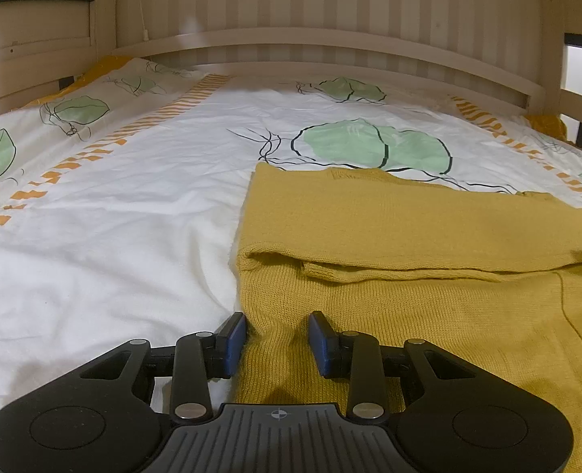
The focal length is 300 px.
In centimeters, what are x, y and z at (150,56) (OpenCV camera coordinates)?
(-55.4, -73.9, 95.8)

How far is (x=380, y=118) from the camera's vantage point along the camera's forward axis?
0.559m

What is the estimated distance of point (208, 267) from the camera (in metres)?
0.163

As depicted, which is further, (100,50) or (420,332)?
(100,50)

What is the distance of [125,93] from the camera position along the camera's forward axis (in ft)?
2.115

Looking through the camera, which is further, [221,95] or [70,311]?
[221,95]

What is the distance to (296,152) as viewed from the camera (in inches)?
15.04

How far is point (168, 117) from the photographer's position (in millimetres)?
551

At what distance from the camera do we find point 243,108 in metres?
0.593

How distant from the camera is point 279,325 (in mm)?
127

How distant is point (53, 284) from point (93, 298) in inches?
1.50

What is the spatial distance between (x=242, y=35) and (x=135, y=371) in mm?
1176

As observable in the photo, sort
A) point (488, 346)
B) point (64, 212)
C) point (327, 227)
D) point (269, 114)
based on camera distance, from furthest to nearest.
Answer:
point (269, 114) > point (64, 212) > point (327, 227) > point (488, 346)

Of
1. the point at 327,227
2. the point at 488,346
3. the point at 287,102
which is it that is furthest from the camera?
the point at 287,102

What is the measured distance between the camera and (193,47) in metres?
0.948

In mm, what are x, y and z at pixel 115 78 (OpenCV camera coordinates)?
(-515, -484, 696)

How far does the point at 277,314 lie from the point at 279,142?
334 millimetres

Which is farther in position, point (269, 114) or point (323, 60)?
point (323, 60)

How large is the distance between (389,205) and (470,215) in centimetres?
7.1

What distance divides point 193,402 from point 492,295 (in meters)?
0.160

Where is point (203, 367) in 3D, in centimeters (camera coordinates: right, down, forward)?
(-2.4, 3.6, 7.6)

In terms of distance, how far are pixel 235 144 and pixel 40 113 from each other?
1.597 ft

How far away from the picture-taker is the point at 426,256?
6.45 inches
